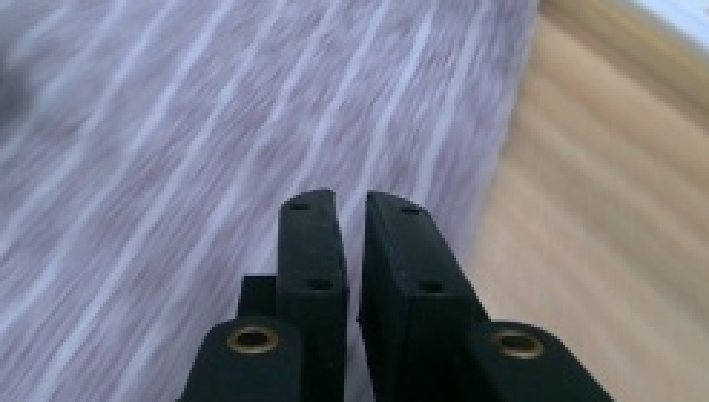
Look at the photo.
depth check: the spot at pixel (647, 279) vs the spot at pixel (41, 394), which is farther
Answer: spot at pixel (647, 279)
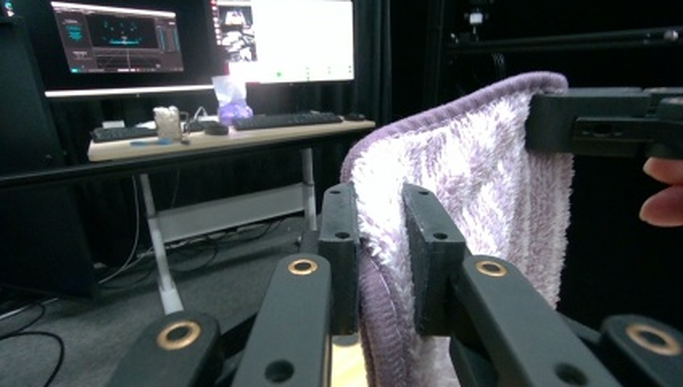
depth check: the spot at pixel (277, 178) vs the spot at pixel (131, 220), which is farther
Answer: spot at pixel (277, 178)
